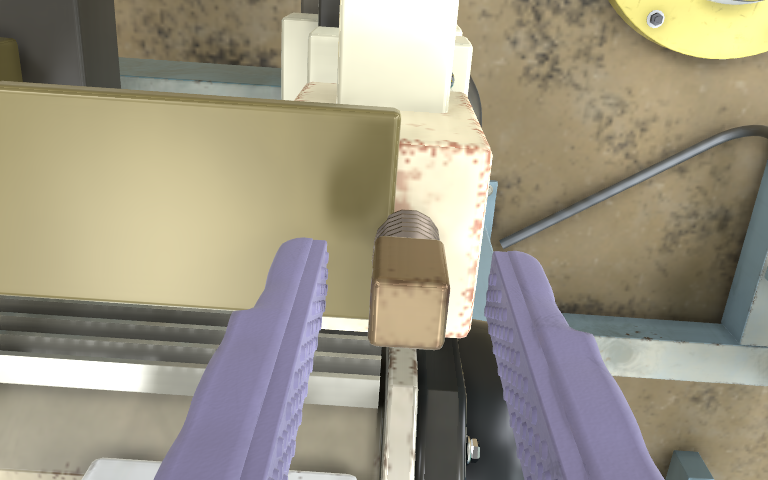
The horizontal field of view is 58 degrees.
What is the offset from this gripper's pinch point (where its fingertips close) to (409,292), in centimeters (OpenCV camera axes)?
(0.0, 0.2, -2.1)

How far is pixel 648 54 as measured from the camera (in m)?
1.09

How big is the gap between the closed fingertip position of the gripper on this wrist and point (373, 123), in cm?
4.0

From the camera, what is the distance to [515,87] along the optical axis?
3.668 ft

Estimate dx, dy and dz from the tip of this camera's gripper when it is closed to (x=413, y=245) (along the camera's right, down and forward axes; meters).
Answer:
(0.001, -0.008, -0.004)

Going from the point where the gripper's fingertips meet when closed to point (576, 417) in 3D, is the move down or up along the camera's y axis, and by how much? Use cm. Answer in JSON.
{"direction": "down", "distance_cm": 1.8}

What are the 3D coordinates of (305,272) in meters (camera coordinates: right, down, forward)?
(-0.017, 0.007, 0.147)

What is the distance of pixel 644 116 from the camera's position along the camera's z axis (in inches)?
44.53

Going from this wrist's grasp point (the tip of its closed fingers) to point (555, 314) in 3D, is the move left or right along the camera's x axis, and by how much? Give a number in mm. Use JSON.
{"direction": "right", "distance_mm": 28}

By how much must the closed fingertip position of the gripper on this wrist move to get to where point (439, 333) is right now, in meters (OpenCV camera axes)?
(0.006, 0.011, -0.017)

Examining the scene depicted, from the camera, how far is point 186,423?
9.8 centimetres

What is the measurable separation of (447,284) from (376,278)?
0.60 inches

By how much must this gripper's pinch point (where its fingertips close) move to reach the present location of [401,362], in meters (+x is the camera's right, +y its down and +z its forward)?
(0.001, 0.041, 0.114)

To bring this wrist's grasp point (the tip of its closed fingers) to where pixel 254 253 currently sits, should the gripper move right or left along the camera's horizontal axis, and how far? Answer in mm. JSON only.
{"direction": "left", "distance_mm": 41}

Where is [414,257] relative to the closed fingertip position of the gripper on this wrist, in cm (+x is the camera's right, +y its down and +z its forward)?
(0.1, -0.5, -1.0)

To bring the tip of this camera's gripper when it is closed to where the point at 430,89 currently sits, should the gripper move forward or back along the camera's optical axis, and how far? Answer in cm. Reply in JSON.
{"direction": "forward", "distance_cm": 4.5}

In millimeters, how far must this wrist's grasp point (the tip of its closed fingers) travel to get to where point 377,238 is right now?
12

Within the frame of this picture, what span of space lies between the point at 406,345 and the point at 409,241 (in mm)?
27

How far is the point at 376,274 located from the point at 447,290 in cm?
1.6

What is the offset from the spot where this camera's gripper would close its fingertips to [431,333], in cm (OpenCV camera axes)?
(0.5, 1.1, -1.7)
